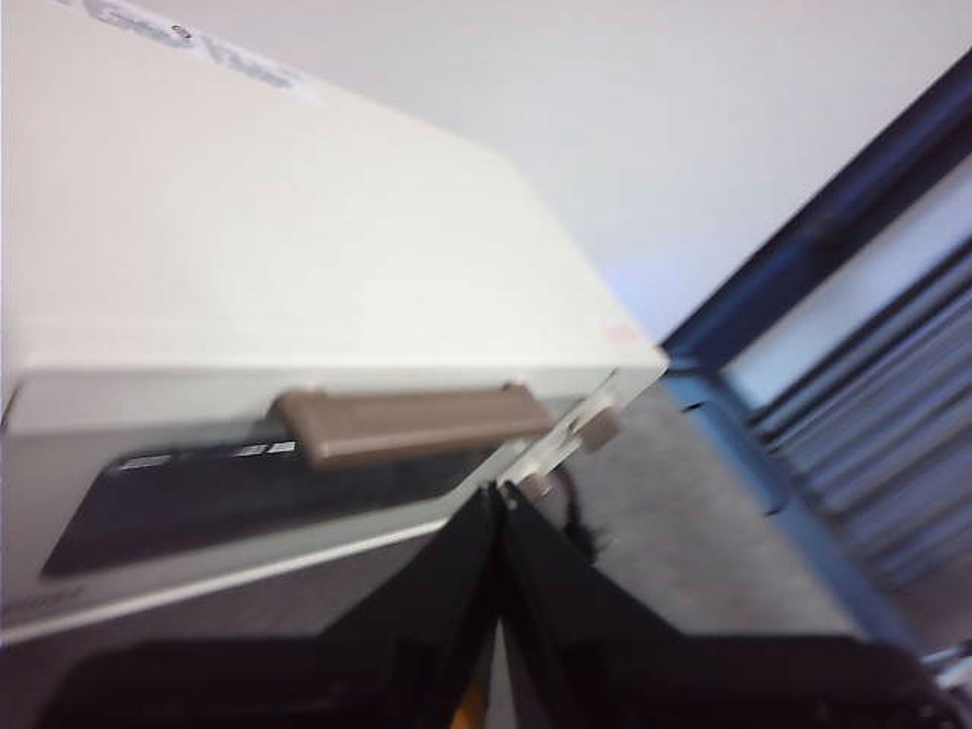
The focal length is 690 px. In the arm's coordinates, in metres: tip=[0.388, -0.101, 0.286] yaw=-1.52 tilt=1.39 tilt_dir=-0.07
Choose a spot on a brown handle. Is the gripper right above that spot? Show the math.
Brown handle: at (409, 426)
Going straight down, the gripper lands at: (329, 709)
Offset right in the image: about 0.010 m
Offset up in the image: about 0.115 m
Image right, in the arm's axes = (cos(yaw), sin(yaw)) = (cos(-1.52), sin(-1.52)) = (0.051, -0.999)
Image up, in the arm's axes = (-sin(yaw), cos(yaw)) = (0.999, 0.051)
Move = offset right * image right + offset up * image up = 0.010 * (0.051, -0.999) + 0.115 * (0.999, 0.051) = (0.115, -0.004) m
New position = tip + move = (0.388, -0.101) + (0.115, -0.004) = (0.503, -0.105) m
Distance to move = sqrt(0.115^2 + (-0.004)^2) = 0.115 m
Lined up (within 0.02 m)? 0.115 >= 0.02, so no
